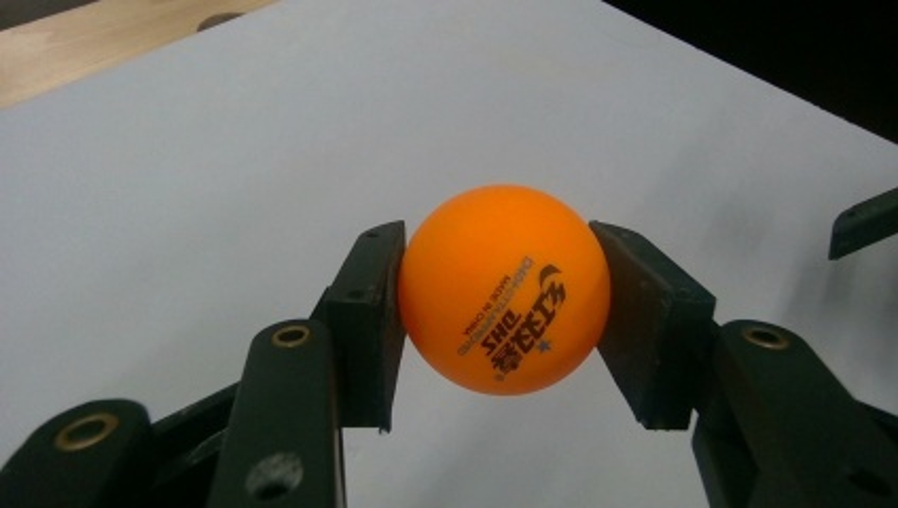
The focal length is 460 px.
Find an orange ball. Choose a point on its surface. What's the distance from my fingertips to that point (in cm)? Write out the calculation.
Where the fingertips would meet: at (489, 262), depth ≈ 11.2 cm
Orange ball: at (503, 269), depth ≈ 8.2 cm
Ahead = object depth - fingertip depth = 8.2 - 11.2 = -3.0 cm
Right of the fingertips ≈ 0.0 cm
Down from the fingertips ≈ 0.1 cm
Straight-line distance = sqrt(ahead^2 + right^2 + down^2) = sqrt((-3.0)^2 + 0.0^2 + 0.1^2) = 3.0 cm
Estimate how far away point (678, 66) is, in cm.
35.5
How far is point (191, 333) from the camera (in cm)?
18.6
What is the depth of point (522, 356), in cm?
8.3
